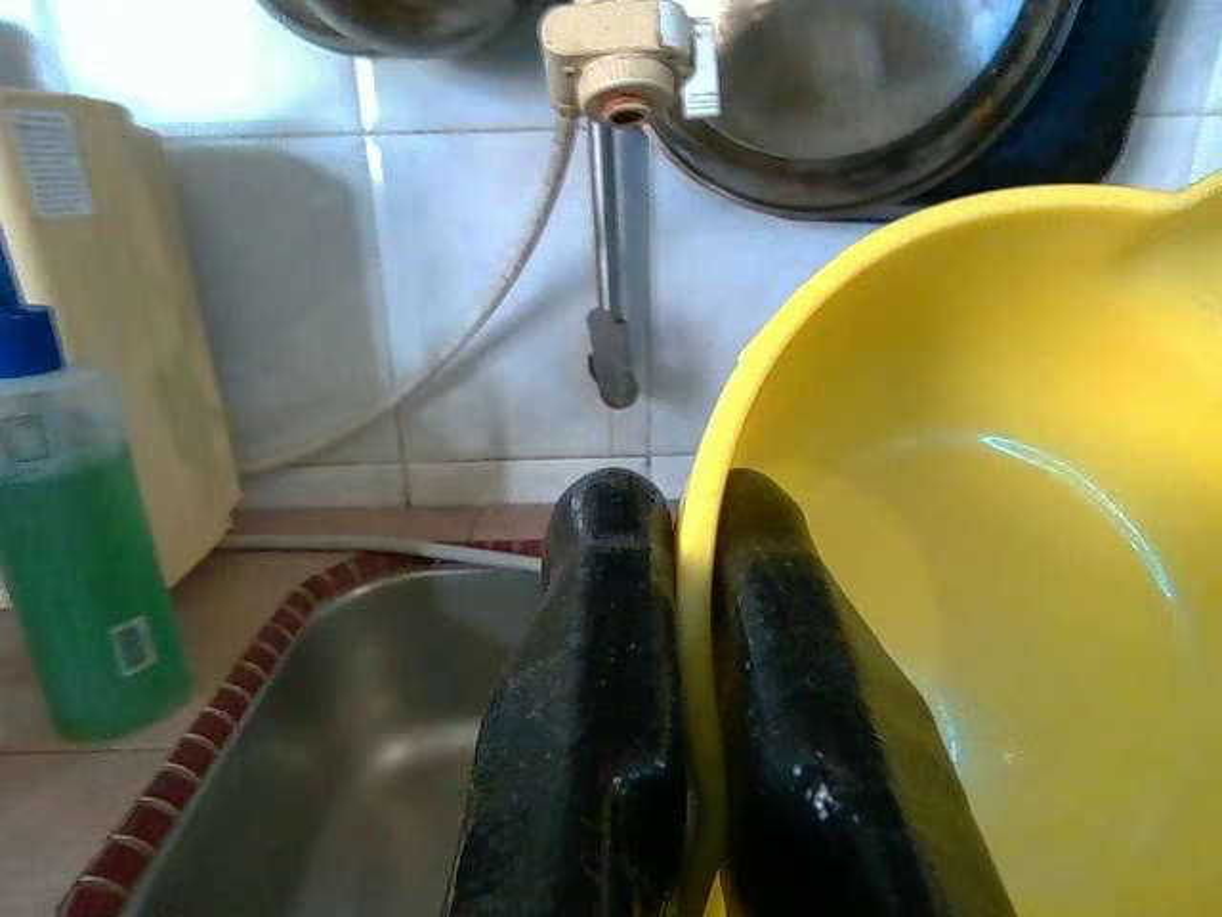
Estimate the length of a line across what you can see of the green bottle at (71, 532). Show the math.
Actual size ≈ 20.4 cm
Opposite edges: (12, 303), (123, 734)
Apparent size = √((123 − 12)² + (734 − 303)²) = 445 px
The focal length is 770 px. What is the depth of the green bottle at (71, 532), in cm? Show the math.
Depth = focal length × actual size / apparent size = 770 × 20.4 / 445 = 35.3 cm
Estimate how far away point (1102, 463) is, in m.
0.14
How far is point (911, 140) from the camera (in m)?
0.45
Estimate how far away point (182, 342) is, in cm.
48.2
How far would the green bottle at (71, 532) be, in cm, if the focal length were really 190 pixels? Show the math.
Depth = focal length × actual size / apparent size = 190 × 20.4 / 445 = 8.7 cm
